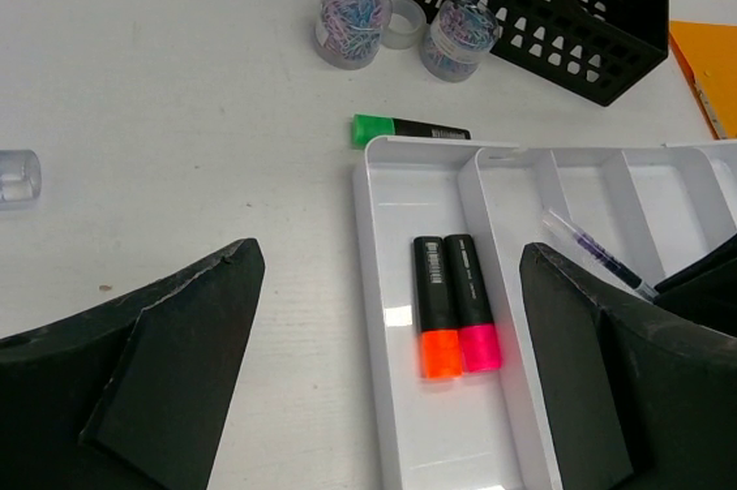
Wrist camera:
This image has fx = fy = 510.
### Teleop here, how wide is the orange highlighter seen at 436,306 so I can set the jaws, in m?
0.027

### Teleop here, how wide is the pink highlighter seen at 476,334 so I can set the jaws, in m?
0.025

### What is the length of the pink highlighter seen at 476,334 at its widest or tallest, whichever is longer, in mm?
104

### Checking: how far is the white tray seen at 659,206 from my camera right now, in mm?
506

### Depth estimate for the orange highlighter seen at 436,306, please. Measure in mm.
373

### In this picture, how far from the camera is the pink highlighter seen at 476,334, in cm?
37.4

